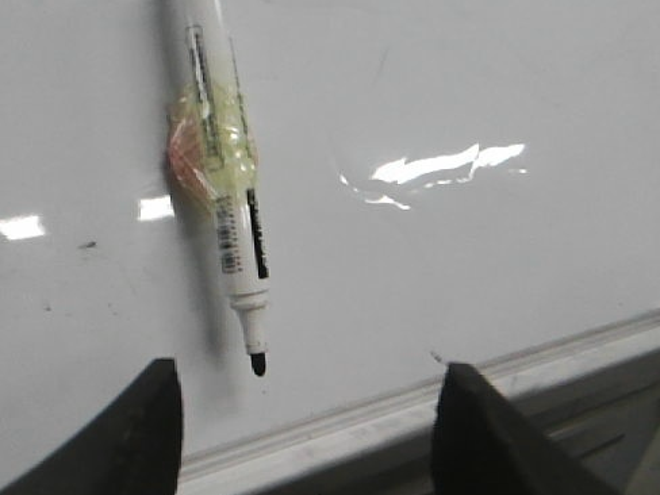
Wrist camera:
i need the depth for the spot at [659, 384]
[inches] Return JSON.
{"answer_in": 19.0}
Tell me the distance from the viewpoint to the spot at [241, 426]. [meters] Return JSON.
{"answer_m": 0.236}
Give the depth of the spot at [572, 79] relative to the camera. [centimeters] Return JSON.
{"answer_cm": 31.2}
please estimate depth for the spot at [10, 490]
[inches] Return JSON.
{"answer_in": 2.8}
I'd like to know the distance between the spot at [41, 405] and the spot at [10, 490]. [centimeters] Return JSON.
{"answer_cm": 14.4}
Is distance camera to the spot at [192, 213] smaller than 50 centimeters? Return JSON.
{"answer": true}
